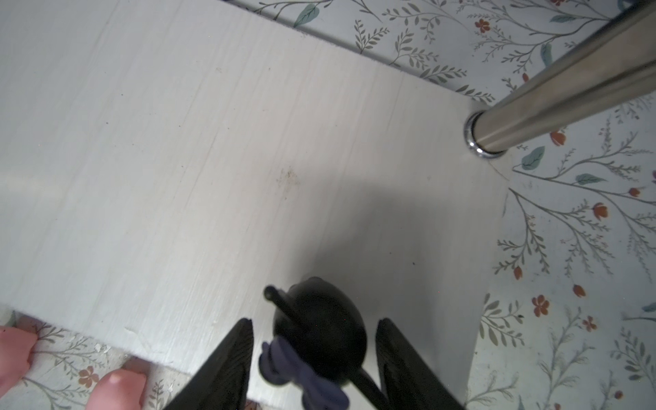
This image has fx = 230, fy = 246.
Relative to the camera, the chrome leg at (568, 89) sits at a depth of 97 millimeters.
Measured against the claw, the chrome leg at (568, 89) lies right.
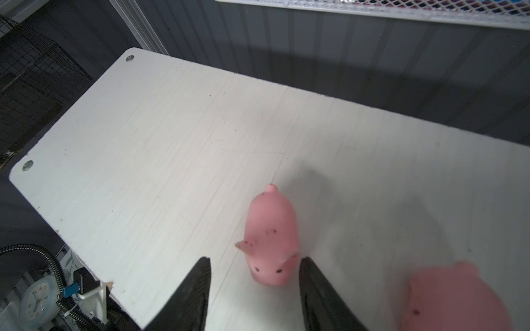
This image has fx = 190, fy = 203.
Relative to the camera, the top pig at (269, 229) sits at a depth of 98 millimeters.
